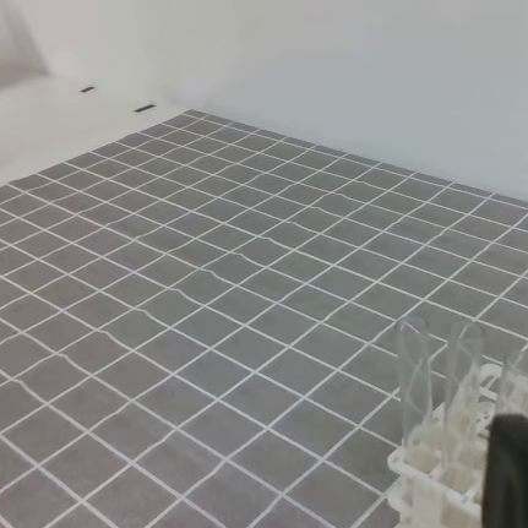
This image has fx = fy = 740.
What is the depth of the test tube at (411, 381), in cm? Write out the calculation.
Real span ≈ 2.2 cm
Edges: (399, 382), (430, 380)
Apparent span = √((430 − 399)² + (382 − 380)²) = 31 px
Depth = focal length × real span ÷ apparent span = 740 × 2.2 ÷ 31 = 52.5 cm
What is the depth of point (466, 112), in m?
0.75
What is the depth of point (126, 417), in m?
0.51
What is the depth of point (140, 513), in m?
0.44
